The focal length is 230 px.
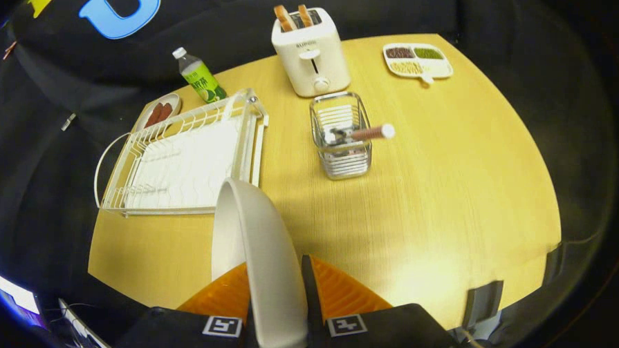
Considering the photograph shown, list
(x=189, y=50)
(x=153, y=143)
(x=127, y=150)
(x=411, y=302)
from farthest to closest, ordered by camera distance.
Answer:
(x=189, y=50) → (x=153, y=143) → (x=127, y=150) → (x=411, y=302)

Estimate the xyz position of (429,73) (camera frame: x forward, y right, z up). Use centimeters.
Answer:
(39.8, 26.7, 24.5)

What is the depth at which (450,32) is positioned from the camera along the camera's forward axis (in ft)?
1.865

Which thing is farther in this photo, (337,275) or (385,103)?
(385,103)

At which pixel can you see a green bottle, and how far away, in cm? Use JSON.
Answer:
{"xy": [199, 76], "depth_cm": 43.2}

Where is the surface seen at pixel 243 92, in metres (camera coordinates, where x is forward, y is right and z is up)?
(0.404, -0.126, 0.185)

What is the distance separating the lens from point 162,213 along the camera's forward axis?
40.5 centimetres

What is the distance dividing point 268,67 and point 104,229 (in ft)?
2.478

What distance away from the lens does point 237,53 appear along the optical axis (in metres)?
0.632

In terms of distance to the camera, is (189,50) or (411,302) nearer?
(411,302)

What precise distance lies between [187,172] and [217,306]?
0.427 metres

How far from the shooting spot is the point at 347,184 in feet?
1.125

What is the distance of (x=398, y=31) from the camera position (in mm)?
583

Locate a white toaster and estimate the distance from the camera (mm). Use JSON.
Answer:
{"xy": [310, 52], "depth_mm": 341}

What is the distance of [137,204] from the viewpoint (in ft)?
1.429

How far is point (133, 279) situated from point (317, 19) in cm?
77.2

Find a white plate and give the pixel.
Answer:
[260, 249]

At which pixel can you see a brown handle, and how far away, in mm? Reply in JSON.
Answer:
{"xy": [367, 133], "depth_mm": 247}

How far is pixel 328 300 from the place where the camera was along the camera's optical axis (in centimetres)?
8.7

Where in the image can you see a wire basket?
(341, 142)

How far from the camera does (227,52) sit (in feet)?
2.039

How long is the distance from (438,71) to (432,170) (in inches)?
11.21

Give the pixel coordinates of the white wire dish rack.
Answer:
[184,159]
